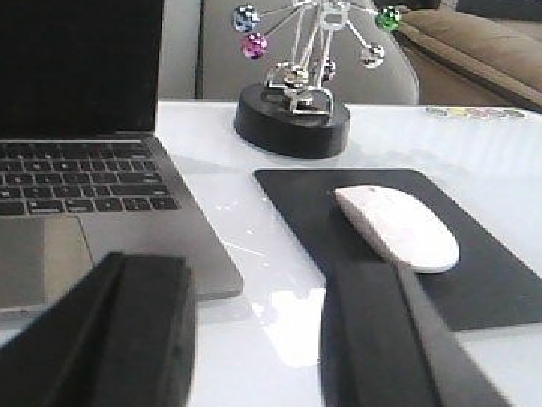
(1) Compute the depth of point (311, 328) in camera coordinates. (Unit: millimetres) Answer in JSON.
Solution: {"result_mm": 436}
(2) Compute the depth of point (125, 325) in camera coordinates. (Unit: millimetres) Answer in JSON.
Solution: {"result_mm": 95}
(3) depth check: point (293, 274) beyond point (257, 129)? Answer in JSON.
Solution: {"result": false}
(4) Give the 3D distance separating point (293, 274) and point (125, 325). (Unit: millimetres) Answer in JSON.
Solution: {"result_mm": 387}
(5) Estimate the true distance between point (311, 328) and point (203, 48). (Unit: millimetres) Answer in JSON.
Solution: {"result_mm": 525}
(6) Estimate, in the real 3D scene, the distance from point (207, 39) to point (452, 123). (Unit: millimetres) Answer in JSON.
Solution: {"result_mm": 305}
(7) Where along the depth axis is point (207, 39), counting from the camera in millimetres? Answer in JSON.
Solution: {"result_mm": 874}
